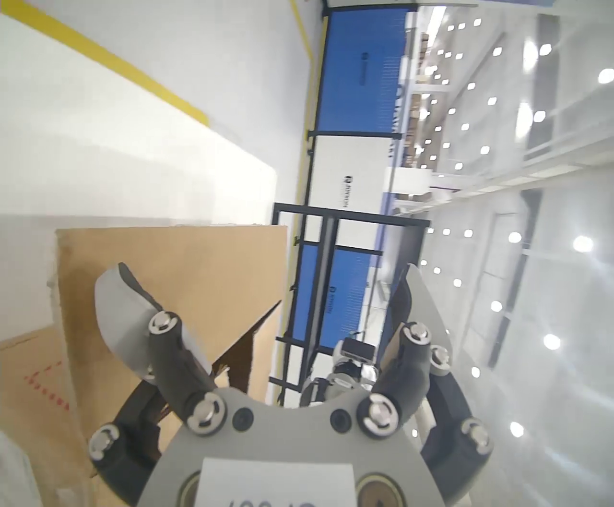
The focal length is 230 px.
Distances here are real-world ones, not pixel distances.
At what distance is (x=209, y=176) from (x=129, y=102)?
163 mm

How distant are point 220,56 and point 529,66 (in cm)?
479.3

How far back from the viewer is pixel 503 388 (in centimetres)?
410.1

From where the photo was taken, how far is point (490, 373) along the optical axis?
4.298 m

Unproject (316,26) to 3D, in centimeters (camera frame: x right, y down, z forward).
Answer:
(26.8, -270.1, 252.8)

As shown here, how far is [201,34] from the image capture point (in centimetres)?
107.1

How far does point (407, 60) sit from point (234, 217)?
10.882ft

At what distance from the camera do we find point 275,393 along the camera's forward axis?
3.390 meters

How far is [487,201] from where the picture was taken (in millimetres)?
4643

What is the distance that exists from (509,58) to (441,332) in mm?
5957

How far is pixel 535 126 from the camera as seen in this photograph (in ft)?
10.643

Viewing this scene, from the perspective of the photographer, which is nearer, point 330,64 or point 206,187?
point 206,187

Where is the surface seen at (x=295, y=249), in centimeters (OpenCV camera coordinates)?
(2.5, -11.9, 327.0)

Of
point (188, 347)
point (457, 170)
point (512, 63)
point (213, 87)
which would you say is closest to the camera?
point (188, 347)

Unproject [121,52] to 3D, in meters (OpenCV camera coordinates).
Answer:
(-0.622, -0.742, 0.755)

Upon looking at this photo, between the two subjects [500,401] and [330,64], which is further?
[500,401]

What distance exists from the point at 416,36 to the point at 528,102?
2457 millimetres

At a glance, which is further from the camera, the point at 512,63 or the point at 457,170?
the point at 457,170

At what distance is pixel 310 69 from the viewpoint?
2.644m

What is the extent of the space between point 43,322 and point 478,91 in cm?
636.2

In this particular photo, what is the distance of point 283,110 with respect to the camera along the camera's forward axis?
7.064 ft

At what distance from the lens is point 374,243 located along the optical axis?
9.690ft

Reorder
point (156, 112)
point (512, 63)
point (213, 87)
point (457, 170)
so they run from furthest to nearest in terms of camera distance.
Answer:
point (457, 170), point (512, 63), point (213, 87), point (156, 112)
